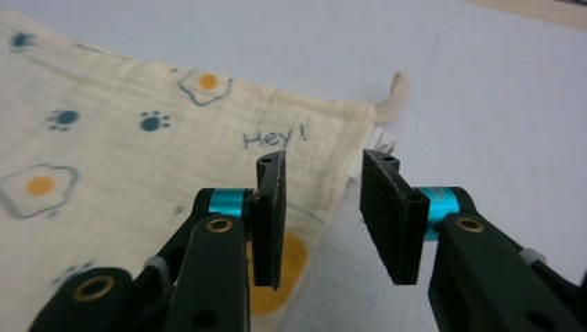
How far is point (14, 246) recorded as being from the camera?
12.7 cm

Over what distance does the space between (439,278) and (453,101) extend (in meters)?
0.136

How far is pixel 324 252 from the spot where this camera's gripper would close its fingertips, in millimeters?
35

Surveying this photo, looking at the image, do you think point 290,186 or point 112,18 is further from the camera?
point 112,18

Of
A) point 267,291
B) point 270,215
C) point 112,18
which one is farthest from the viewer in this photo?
point 112,18

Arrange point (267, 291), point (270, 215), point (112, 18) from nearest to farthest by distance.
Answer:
point (270, 215) < point (267, 291) < point (112, 18)

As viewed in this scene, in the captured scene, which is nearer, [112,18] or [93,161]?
[93,161]

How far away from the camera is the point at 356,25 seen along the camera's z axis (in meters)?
0.210

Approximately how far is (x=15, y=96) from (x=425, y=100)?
23.6cm

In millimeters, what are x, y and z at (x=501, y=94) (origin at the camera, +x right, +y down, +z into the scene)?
(125, -42, 179)

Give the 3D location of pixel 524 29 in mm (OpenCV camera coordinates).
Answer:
(164, -97, 213)

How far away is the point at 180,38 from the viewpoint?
0.200 meters

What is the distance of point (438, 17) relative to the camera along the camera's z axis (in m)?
0.217

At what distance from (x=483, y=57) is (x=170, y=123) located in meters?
0.200

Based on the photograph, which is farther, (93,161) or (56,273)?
(93,161)

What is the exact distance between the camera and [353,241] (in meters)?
0.131

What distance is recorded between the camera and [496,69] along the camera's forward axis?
0.623 ft

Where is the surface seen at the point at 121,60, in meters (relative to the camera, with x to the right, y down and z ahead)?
(-0.108, -0.066, 0.188)

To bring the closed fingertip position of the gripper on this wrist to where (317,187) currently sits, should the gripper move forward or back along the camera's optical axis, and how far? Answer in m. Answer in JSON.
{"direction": "forward", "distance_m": 0.030}

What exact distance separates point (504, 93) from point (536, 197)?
69mm

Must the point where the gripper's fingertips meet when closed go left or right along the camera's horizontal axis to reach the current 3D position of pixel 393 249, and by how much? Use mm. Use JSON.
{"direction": "right", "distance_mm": 17}

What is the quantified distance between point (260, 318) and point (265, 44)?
0.529 feet

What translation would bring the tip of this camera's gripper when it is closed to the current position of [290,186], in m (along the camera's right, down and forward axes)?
(-0.010, 0.003, 0.031)

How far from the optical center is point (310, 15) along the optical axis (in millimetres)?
215

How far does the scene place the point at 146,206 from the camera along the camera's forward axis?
0.138 m

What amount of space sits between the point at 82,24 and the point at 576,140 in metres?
0.315

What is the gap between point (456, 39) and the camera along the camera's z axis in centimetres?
20.5
